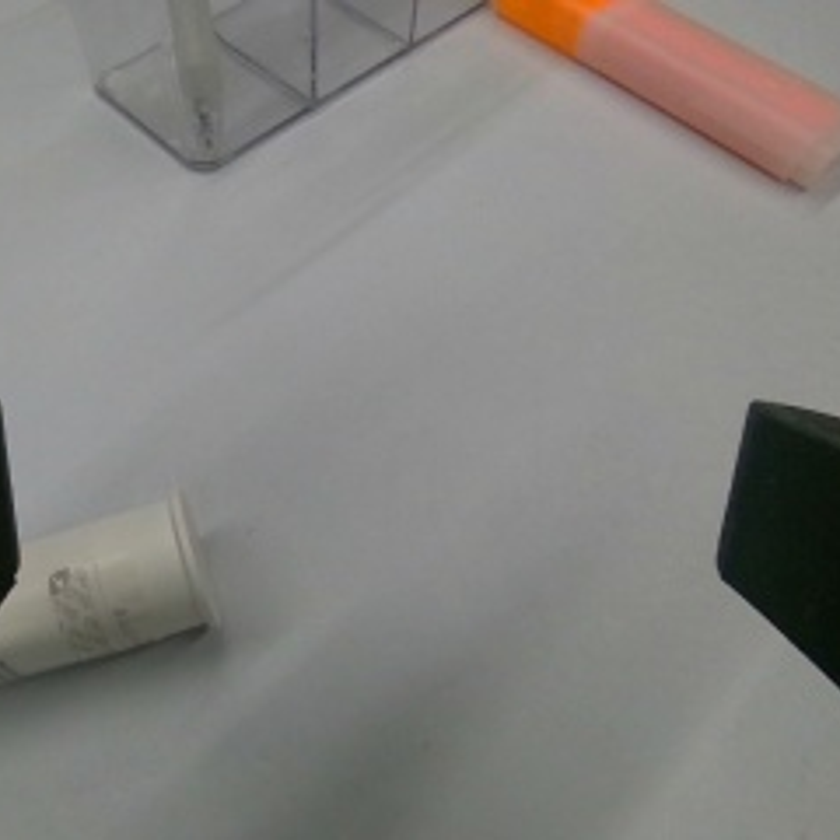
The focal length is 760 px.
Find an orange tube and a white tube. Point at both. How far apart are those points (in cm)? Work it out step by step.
Orange tube: at (747, 103), depth ≈ 20.6 cm
White tube: at (106, 593), depth ≈ 13.0 cm
Gap across the image ≈ 19.3 cm
Depth gap = 20.6 - 13.0 = 7.6 cm
Distance = sqrt(gap across the image^2 + depth gap^2) = sqrt(19.3^2 + 7.6^2) = 20.7 cm
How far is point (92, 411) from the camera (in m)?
0.177
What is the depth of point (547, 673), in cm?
14.4
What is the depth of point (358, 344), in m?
0.185
